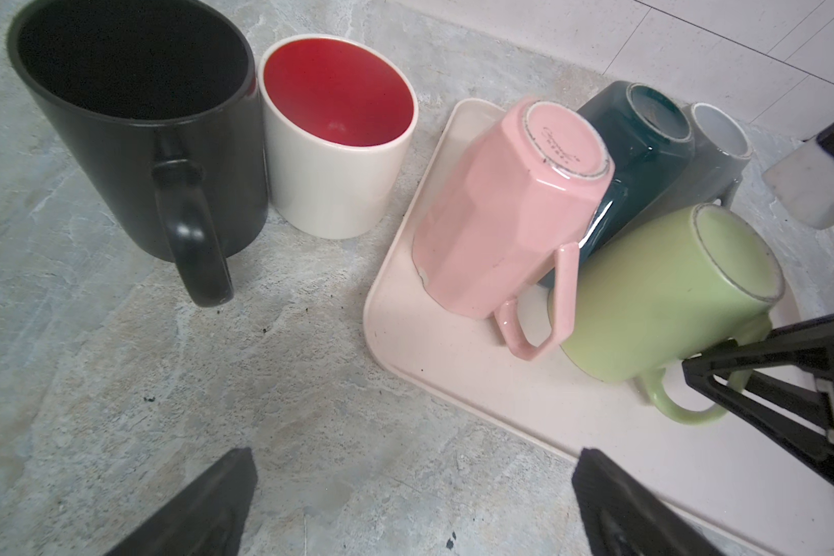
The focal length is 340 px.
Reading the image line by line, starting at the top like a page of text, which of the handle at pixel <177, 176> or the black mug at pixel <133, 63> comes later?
the handle
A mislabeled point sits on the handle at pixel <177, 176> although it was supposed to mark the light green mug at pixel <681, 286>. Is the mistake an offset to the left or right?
left
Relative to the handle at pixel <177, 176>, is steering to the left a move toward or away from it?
toward
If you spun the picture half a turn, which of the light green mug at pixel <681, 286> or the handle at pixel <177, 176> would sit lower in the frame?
the handle
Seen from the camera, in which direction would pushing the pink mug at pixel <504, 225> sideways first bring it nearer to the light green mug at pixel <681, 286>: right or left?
right
